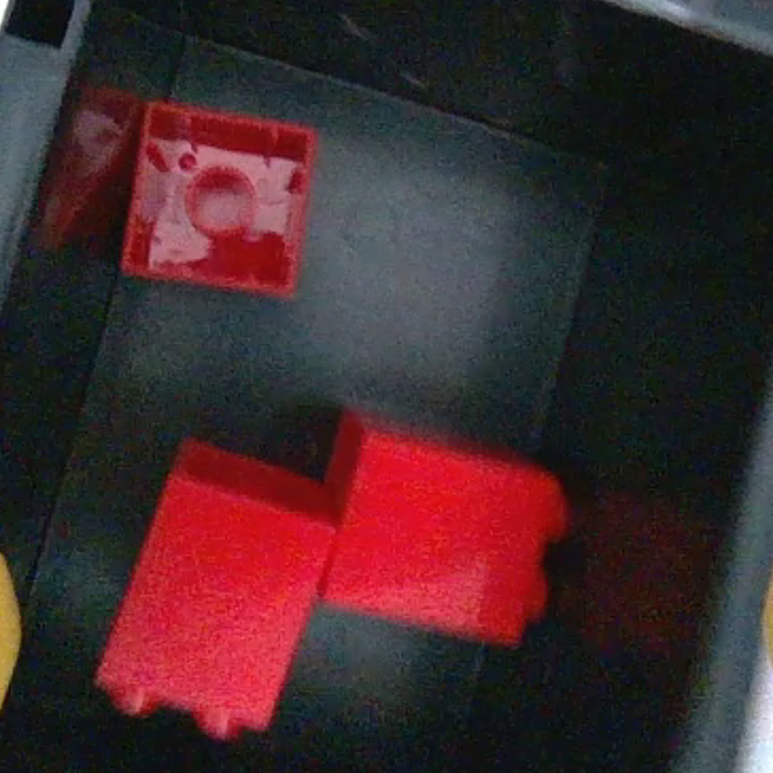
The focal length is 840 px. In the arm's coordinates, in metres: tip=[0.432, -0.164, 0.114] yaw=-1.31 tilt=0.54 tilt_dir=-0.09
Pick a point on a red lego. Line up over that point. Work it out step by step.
Red lego: pixel (449, 525)
Spot straight below the gripper: (313, 478)
Offset right in the image ≈ 0.023 m
Offset up in the image ≈ -0.007 m
Image right, in the arm's axes = (cos(yaw), sin(yaw)) = (cos(-1.31), sin(-1.31)) = (0.258, -0.966)
Image up, in the arm's axes = (-sin(yaw), cos(yaw)) = (0.966, 0.258)
Move = offset right * image right + offset up * image up = 0.023 * (0.258, -0.966) + (-0.007) * (0.966, 0.258) = (-0.001, -0.024) m
Goal = tip + move = (0.432, -0.164) + (-0.001, -0.024) = (0.431, -0.188) m
Distance to move = sqrt((-0.001)^2 + (-0.024)^2) = 0.024 m
Lined up before the move (within 0.02 m)? 0.024 >= 0.02, so no
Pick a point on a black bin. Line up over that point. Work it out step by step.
Black bin: pixel (599, 149)
Spot straight below the gripper: (313, 478)
Offset right in the image ≈ 0.063 m
Offset up in the image ≈ 0.067 m
Image right, in the arm's axes = (cos(yaw), sin(yaw)) = (cos(-1.31), sin(-1.31)) = (0.258, -0.966)
Image up, in the arm's axes = (-sin(yaw), cos(yaw)) = (0.966, 0.258)
Move = offset right * image right + offset up * image up = 0.063 * (0.258, -0.966) + 0.067 * (0.966, 0.258) = (0.081, -0.044) m
Goal = tip + move = (0.432, -0.164) + (0.081, -0.044) = (0.513, -0.208) m
Distance to move = sqrt(0.081^2 + (-0.044)^2) = 0.092 m
Lined up before the move (within 0.02 m)? 0.092 >= 0.02, so no
